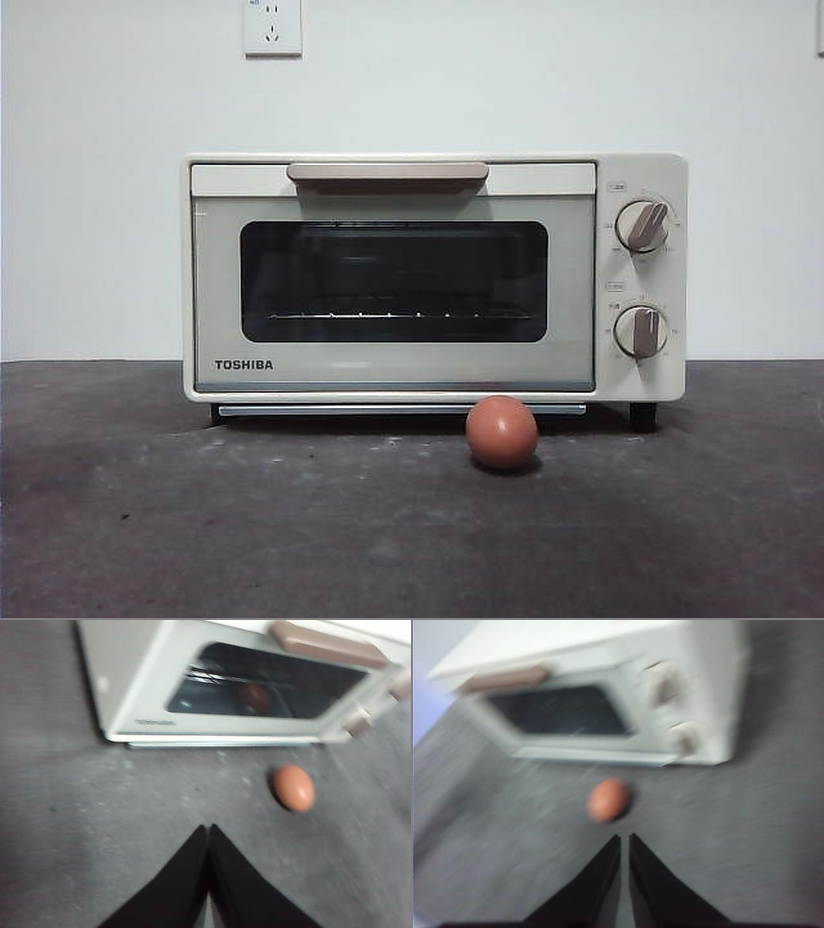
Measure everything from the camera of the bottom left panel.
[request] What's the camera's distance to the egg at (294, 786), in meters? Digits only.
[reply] 0.422
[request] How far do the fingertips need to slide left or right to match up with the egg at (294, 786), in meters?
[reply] right 0.100
